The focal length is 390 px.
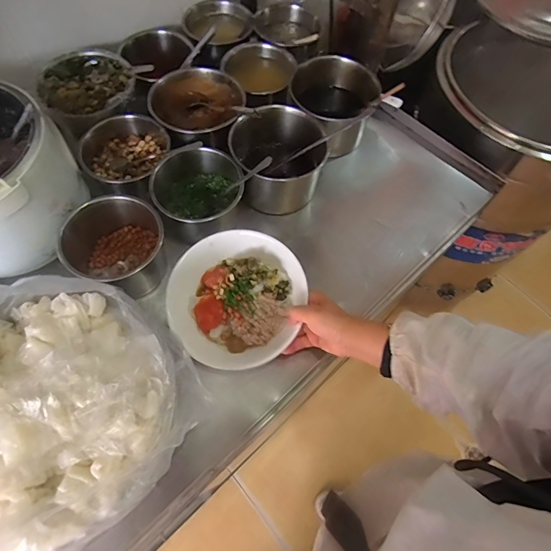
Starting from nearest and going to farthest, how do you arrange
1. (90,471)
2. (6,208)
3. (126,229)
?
(90,471)
(6,208)
(126,229)

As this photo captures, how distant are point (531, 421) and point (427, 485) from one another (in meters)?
0.102

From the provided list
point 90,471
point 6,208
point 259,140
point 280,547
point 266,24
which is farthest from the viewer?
point 280,547

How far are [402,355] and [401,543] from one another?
195 millimetres

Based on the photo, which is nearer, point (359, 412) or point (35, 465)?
point (35, 465)

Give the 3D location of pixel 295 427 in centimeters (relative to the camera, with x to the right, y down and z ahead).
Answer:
(6.4, 47.6, 120.5)

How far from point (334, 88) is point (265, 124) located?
6.96 inches

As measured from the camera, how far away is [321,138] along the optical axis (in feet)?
2.053

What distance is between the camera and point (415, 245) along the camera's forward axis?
0.657m

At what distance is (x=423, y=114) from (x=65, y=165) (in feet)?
2.407

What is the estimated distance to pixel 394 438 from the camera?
1.160 meters

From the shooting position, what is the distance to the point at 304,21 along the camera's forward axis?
30.91 inches

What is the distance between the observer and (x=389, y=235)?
2.188 feet

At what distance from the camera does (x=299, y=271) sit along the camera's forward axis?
1.770 ft

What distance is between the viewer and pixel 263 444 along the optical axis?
3.889 feet

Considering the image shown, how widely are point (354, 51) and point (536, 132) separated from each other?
1.786ft

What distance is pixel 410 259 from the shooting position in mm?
665

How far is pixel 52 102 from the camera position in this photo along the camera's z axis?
60.8cm

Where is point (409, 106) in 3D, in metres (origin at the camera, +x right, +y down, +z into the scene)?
(0.315, -0.397, 0.906)

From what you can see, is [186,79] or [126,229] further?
[186,79]

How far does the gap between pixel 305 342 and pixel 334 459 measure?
2.700 feet

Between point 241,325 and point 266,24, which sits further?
point 266,24

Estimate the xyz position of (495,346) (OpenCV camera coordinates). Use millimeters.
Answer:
(214, 69, 375)
